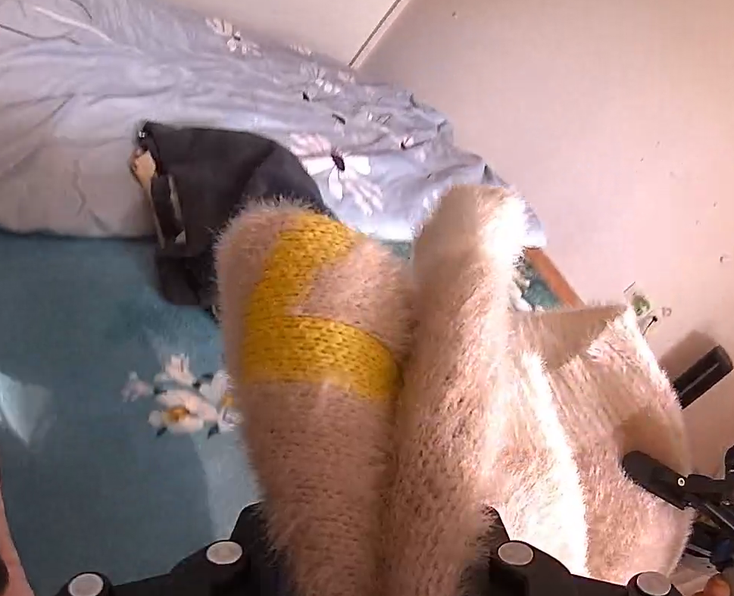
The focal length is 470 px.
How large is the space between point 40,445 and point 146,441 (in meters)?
0.10

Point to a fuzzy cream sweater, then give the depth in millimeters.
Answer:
(454,384), 95 millimeters

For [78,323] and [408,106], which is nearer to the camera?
[78,323]

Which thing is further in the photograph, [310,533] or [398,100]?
[398,100]

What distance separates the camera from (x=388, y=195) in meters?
0.93

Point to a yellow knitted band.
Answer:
(314, 331)

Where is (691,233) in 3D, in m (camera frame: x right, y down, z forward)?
(1.533, -0.337, 1.810)

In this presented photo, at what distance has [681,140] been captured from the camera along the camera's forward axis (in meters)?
1.78

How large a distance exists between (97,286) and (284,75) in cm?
86.0

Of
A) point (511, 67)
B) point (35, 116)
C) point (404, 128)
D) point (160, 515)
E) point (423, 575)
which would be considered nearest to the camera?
point (423, 575)

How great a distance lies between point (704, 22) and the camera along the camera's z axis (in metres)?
1.57

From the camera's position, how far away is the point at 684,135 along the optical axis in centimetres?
176.6

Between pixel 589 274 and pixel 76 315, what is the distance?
2.25m

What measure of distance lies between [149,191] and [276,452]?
0.53m

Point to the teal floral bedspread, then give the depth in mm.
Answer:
(91, 323), 426 mm

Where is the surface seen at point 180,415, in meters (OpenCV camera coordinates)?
(-0.184, 0.114, 0.425)

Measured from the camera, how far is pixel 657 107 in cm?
182.9

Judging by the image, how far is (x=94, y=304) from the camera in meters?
0.44

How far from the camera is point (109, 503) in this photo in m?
0.32

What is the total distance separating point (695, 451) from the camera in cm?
182.0
